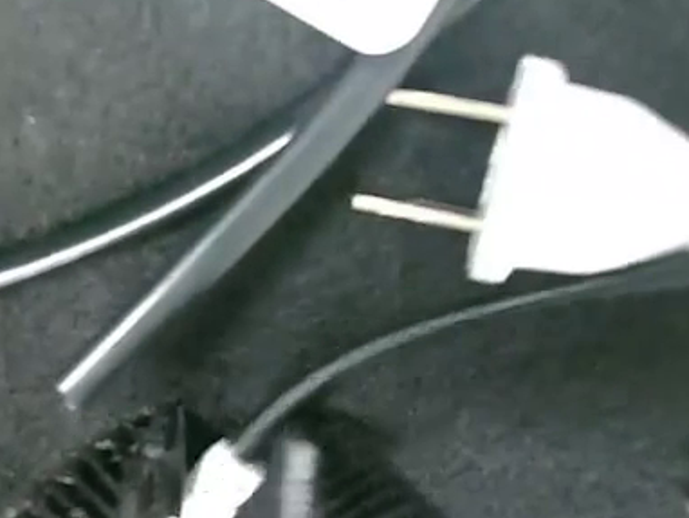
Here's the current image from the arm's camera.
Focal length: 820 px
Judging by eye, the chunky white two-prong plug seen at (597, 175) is 10 cm from the camera.
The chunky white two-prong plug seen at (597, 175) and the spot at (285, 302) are 4 cm apart.
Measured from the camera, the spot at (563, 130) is 10 cm away.
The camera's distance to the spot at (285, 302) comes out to 10 cm.
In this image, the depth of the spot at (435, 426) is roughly 11 cm.
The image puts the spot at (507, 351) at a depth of 11 cm.
